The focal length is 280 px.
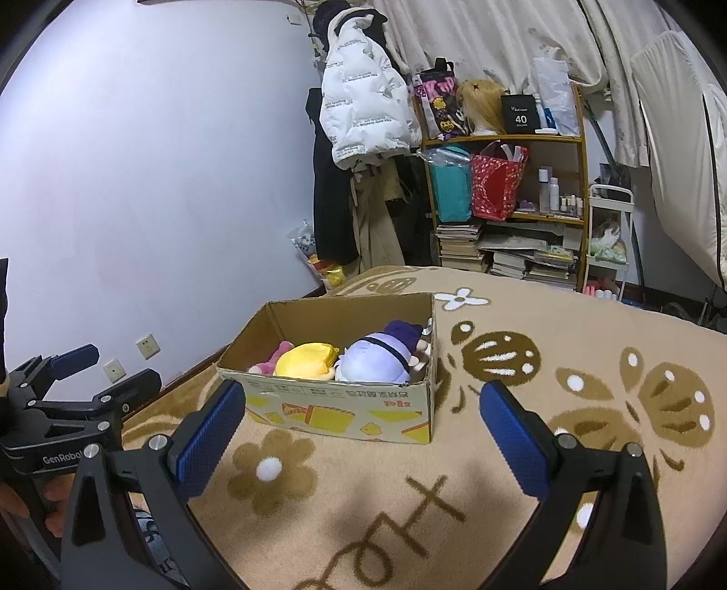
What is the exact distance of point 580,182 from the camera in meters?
0.861

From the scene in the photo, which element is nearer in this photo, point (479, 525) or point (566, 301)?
point (479, 525)

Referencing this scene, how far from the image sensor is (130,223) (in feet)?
2.578

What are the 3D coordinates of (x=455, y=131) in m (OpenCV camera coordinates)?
(0.381, -0.704, 0.964)

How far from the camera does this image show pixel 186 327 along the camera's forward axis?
1.048m

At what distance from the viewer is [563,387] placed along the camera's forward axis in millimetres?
280

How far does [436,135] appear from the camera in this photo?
100.3cm

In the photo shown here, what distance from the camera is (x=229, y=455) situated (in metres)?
0.291

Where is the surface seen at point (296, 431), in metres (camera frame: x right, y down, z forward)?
(-0.086, 0.167, 0.326)

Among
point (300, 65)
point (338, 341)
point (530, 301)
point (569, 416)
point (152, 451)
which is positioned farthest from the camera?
point (300, 65)

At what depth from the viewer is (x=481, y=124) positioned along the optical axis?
0.909 metres

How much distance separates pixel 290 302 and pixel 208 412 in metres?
0.318

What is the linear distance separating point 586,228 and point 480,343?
0.853m

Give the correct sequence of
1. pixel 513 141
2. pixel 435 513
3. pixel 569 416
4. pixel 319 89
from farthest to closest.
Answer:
pixel 319 89, pixel 513 141, pixel 569 416, pixel 435 513

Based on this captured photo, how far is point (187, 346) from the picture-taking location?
3.487 ft

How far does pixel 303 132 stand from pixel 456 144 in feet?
2.544

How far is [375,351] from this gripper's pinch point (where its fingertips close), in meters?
0.131

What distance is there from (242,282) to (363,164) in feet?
2.455

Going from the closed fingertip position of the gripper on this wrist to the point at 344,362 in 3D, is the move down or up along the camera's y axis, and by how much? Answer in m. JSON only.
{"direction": "down", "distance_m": 0.024}

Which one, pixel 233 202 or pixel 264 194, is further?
pixel 264 194

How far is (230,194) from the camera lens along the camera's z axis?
1074 mm

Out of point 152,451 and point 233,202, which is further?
point 233,202

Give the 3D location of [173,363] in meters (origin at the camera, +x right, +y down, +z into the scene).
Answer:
(-0.844, 0.279, 1.017)

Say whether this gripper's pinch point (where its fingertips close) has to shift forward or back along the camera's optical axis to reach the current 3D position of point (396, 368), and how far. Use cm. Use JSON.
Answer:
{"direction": "forward", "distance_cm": 12.5}

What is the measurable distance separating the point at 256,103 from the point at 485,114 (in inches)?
40.60

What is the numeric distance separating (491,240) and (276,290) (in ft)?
3.425

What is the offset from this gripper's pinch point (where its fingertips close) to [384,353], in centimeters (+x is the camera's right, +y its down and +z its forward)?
(1.9, 1.2, 12.9)
